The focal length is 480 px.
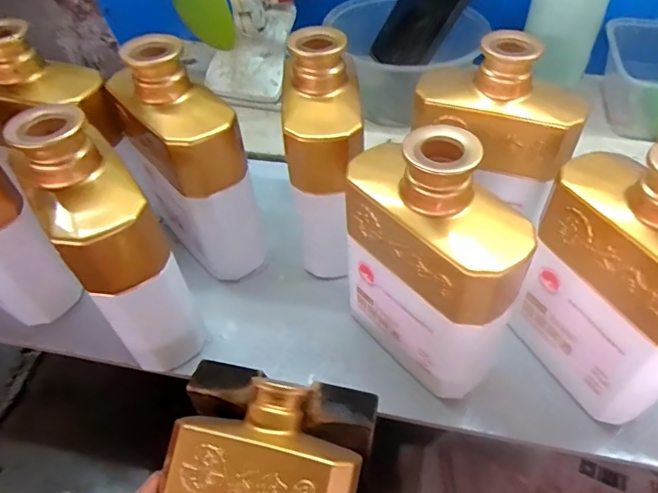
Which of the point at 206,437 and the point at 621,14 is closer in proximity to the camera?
the point at 206,437

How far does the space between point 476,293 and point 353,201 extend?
8.6 centimetres

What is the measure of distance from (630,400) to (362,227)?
0.190 metres

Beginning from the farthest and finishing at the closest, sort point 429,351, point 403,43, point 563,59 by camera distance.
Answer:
point 403,43 → point 563,59 → point 429,351

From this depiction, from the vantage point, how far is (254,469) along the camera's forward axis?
10.36 inches

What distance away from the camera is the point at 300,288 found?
406 mm

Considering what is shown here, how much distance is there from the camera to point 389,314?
0.312 metres

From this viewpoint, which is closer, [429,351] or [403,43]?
[429,351]

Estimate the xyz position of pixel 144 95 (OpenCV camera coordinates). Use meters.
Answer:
(-0.117, -0.096, 0.323)

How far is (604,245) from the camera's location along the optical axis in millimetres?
242

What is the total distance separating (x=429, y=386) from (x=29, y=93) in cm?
34.7

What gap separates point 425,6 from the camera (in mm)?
485

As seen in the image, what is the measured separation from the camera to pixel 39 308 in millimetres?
420

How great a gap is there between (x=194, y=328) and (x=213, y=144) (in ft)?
0.412

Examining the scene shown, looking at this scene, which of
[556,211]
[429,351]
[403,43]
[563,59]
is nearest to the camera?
[556,211]

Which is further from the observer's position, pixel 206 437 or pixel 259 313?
pixel 259 313

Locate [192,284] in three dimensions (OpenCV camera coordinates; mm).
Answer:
(-110, 32, 397)

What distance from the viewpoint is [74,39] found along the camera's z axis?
733 millimetres

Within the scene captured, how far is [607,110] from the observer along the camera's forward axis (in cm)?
50.9

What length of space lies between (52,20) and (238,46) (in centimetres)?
33.6

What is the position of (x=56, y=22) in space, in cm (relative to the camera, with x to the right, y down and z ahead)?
(-36.9, -30.2, 70.1)

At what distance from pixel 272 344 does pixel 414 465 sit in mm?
158

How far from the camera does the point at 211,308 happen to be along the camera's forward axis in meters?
0.404
